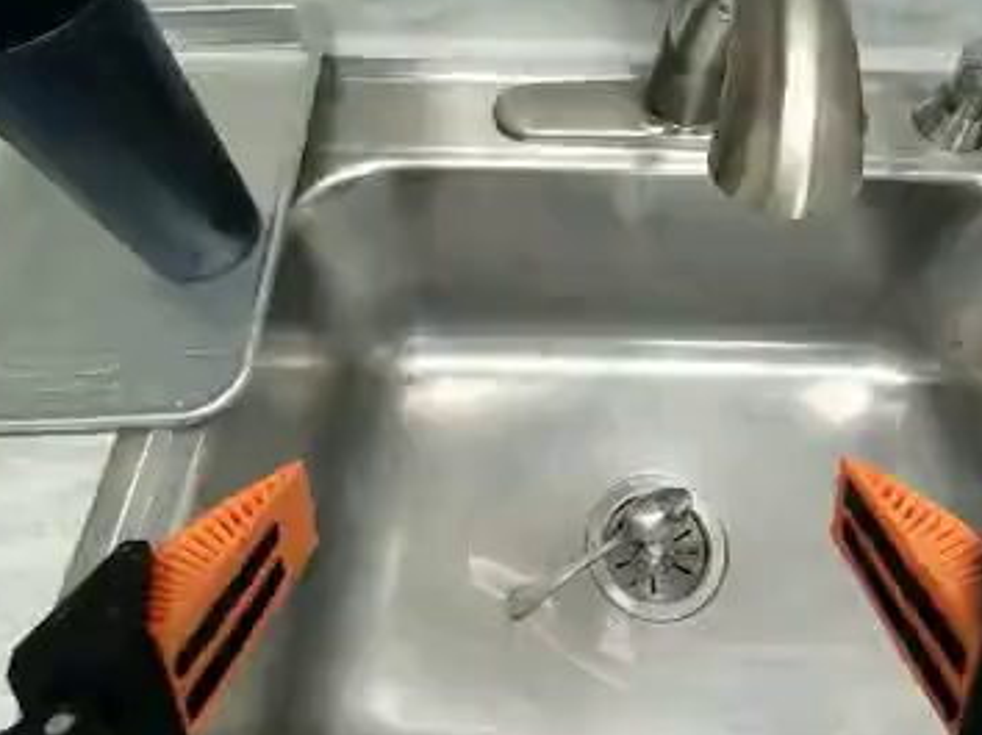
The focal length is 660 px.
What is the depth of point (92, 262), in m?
0.385
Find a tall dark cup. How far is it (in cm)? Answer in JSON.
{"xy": [101, 112], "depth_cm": 27.0}
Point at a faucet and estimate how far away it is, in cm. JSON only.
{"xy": [780, 79], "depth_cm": 20.3}
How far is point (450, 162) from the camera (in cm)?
44.1
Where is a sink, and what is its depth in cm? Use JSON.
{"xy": [486, 728], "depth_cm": 45.0}
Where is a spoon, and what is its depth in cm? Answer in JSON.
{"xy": [611, 550], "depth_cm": 50.1}
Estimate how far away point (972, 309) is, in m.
0.475
